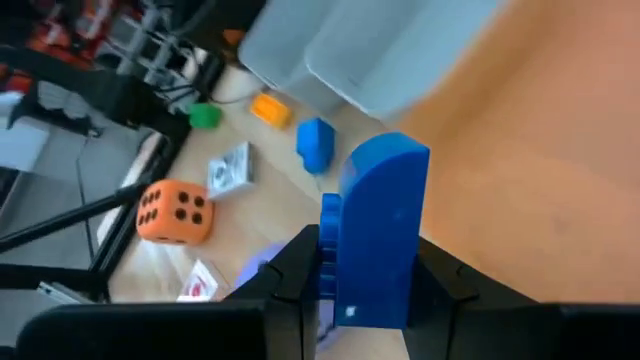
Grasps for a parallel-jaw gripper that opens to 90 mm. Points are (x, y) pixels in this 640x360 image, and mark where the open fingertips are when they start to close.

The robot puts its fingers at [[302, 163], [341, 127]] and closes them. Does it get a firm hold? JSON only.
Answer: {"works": true}

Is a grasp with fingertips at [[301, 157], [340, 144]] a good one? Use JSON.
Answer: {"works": true}

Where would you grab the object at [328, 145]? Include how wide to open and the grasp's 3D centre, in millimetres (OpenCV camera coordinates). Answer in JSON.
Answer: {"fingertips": [[296, 170], [348, 147]], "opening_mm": 77, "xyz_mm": [-1, -25, 372]}

